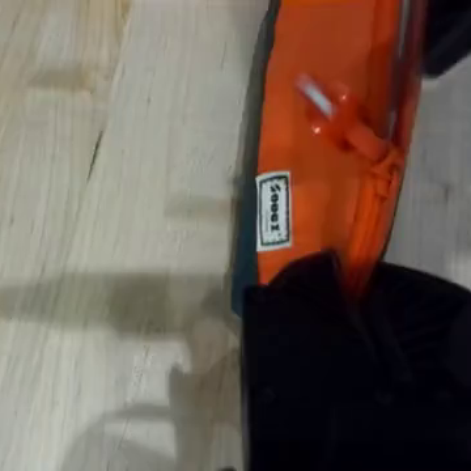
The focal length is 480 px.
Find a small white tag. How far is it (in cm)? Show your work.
Location: (272, 182)
Edges: (274, 173), (274, 249)
Apparent size = 249 - 173 = 76 px
True size ≈ 3.4 cm
Distance from the camera = focal length · true size / apparent size = 480 · 3.4 / 76 = 21.5 cm
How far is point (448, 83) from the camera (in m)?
0.310
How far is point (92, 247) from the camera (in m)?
0.258
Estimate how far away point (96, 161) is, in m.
0.268
